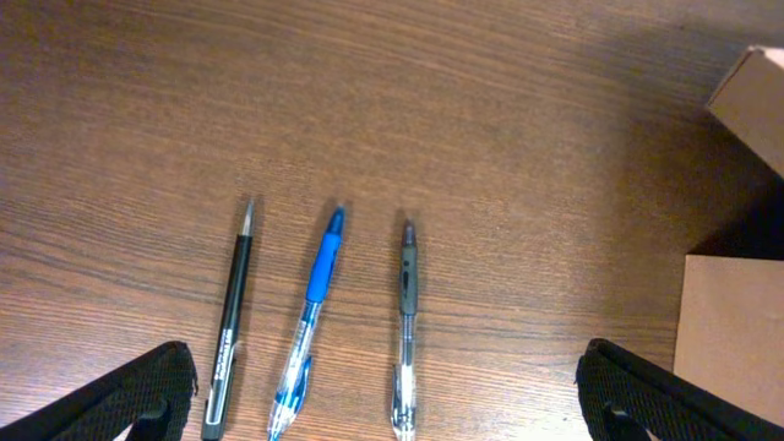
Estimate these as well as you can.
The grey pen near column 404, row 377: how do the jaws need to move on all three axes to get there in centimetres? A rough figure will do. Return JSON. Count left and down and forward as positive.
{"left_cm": -1, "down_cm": 11, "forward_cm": 10}

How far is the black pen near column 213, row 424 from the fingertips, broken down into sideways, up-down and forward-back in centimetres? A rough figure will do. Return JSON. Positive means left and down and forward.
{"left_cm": 10, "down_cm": 13, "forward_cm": 8}

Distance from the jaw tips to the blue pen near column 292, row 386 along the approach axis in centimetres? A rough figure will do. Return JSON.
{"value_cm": 9}

